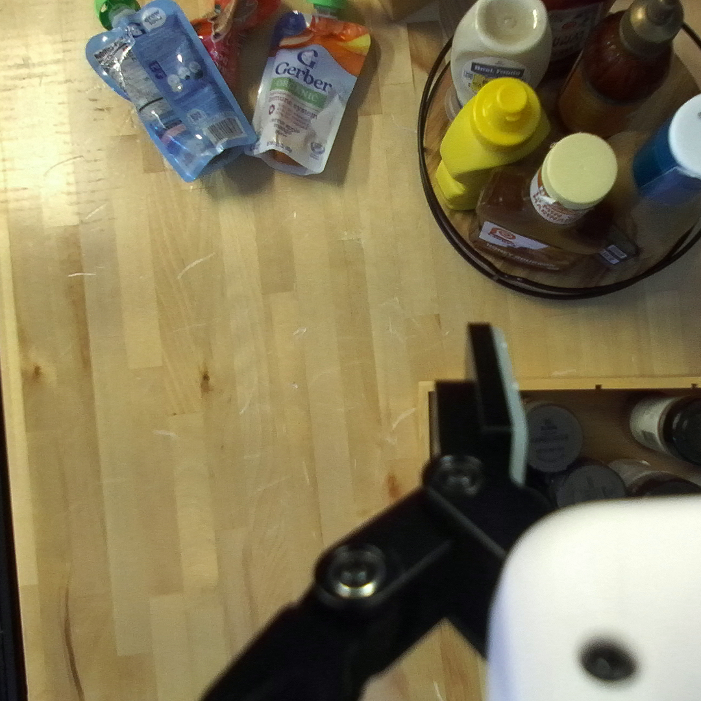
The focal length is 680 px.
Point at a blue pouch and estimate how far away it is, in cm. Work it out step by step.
Position in the image: (151, 61)
Edge pixels: (139, 116), (212, 60)
Span in the image = sqrt((212 - 139)^2 + (116 - 60)^2) = 92 px
True span: about 7.1 cm
Depth = focal length * true span / span in the image = 680 * 7.1 / 92 = 52.5 cm
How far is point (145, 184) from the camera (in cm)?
55.2
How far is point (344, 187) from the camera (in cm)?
55.4
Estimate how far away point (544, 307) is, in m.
0.553
